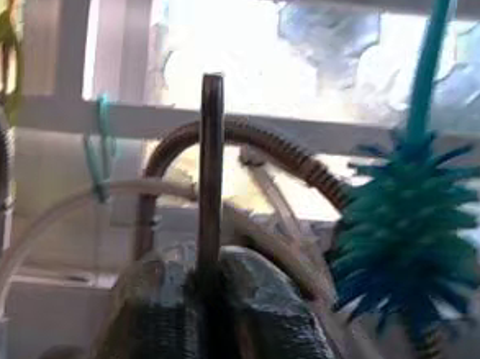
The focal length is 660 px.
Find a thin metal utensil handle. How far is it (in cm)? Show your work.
Location: (210, 192)
Opposite edges: (208, 291), (213, 74)
Size in pixels = √((213 - 208)² + (291 - 74)²) = 217 px
Real size ≈ 3.3 cm
Distance from the camera = focal length × real size / size in pixels = 660 × 3.3 / 217 = 10.0 cm
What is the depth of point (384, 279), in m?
0.269
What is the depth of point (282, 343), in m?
0.070
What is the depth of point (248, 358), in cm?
6.8
